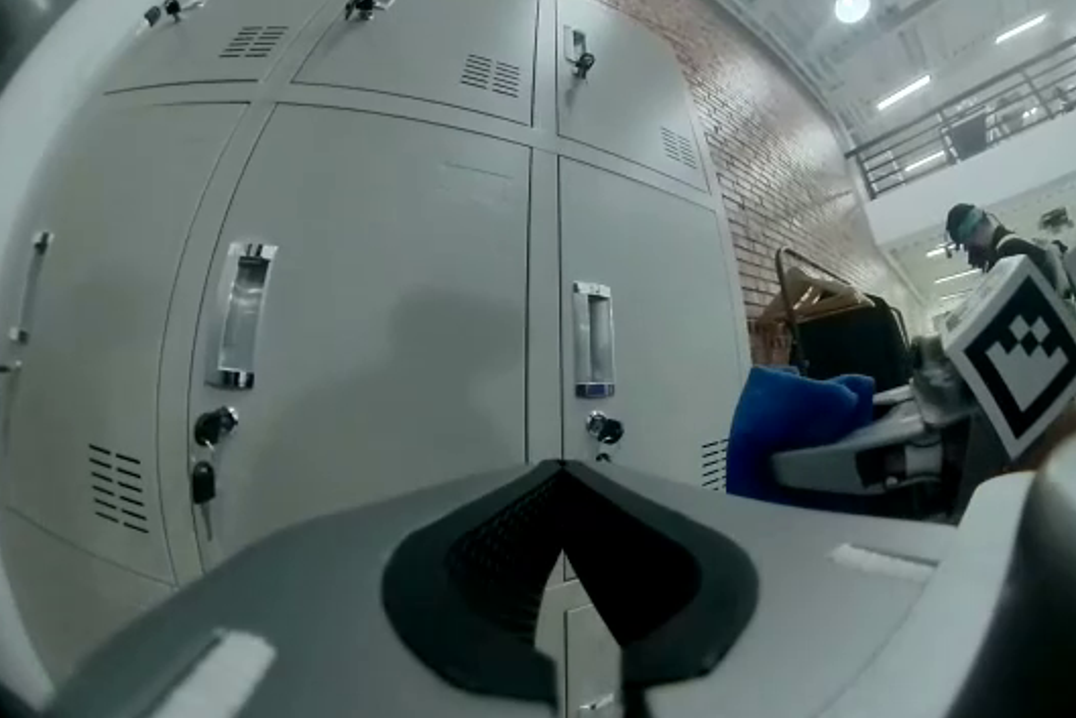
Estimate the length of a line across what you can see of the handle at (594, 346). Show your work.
Actual span ≈ 10.8 cm
Endpoints: (594, 283), (594, 397)
Apparent span = 397 − 283 = 114 px
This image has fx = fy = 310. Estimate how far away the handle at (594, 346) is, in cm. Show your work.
Depth = focal length × actual span ÷ apparent span = 310 × 10.8 ÷ 114 = 29.4 cm
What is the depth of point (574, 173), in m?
0.32
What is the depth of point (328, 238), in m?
0.20
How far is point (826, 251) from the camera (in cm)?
208.2
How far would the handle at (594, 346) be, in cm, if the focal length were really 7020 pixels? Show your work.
Depth = focal length × actual span ÷ apparent span = 7020 × 10.8 ÷ 114 = 665.1 cm
